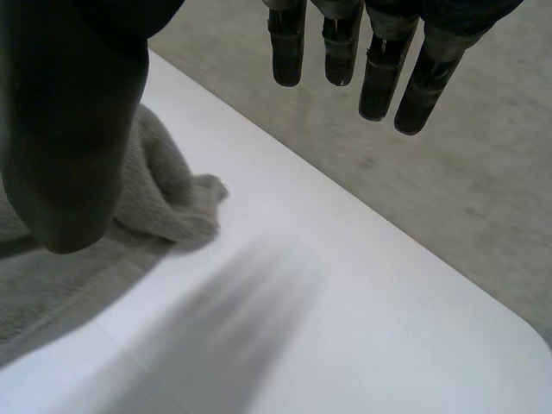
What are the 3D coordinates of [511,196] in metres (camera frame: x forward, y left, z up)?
(0.576, -0.407, 0.014)

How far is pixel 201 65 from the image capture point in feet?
2.513

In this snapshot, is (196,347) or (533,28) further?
(533,28)

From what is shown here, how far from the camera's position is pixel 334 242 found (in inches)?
20.34

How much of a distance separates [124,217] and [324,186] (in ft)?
1.441

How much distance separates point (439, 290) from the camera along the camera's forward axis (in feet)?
1.846

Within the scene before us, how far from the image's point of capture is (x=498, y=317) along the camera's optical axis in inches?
22.93

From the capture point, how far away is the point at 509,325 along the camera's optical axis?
579 millimetres

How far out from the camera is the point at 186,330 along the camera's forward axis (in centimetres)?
30.1

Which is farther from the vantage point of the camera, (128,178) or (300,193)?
(300,193)

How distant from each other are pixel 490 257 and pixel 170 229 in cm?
58.7

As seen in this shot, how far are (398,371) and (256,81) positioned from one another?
58.9cm

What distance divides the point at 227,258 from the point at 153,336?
123mm

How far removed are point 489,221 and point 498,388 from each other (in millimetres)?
277

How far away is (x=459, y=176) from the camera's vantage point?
0.603 meters

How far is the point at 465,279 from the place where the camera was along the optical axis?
2.086 feet

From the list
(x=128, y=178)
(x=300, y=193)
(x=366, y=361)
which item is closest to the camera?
(x=128, y=178)

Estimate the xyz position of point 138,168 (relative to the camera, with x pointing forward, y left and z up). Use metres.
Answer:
(0.253, 0.100, 0.027)

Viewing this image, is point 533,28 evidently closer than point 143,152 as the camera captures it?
No

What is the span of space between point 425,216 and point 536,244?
0.594ft

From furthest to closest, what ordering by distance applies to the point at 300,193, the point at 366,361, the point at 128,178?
the point at 300,193 → the point at 366,361 → the point at 128,178

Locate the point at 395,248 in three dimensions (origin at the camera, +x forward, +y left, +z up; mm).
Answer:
(601, -217, -79)

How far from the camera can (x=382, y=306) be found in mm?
460
